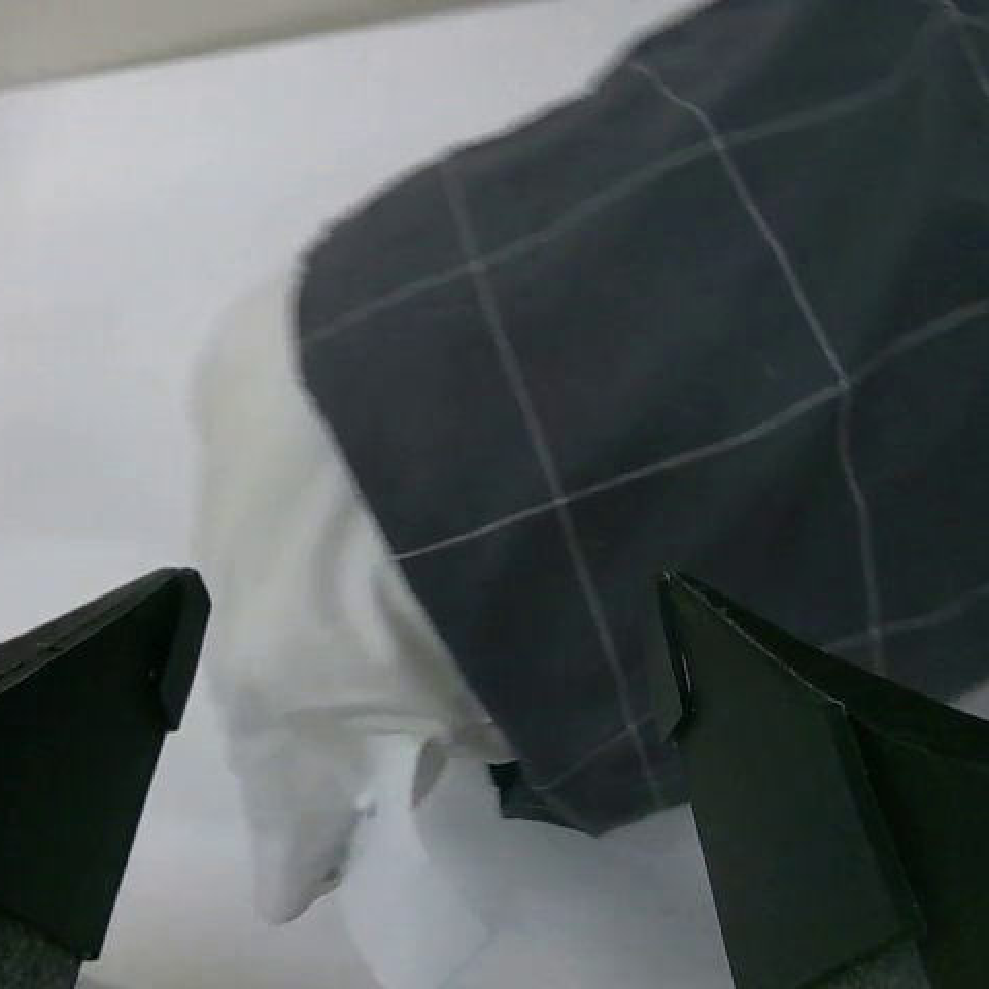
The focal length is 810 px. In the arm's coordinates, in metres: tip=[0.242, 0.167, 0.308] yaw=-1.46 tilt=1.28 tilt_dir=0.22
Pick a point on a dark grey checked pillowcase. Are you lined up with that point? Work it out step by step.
Dark grey checked pillowcase: at (736, 324)
Going straight down, the gripper lands at: (564, 685)
Offset right in the image ≈ 0.064 m
Offset up in the image ≈ 0.101 m
Image right, in the arm's axes = (cos(yaw), sin(yaw)) = (cos(-1.46), sin(-1.46)) = (0.111, -0.994)
Image up, in the arm's axes = (-sin(yaw), cos(yaw)) = (0.994, 0.111)
Move = offset right × image right + offset up × image up = 0.064 × (0.111, -0.994) + 0.101 × (0.994, 0.111) = (0.107, -0.052) m
Target = tip + move = (0.242, 0.167) + (0.107, -0.052) = (0.349, 0.115) m
Distance to move = √(0.107² + (-0.052)²) = 0.119 m
Lined up (within 0.02 m)? 0.119 ≥ 0.02, so no
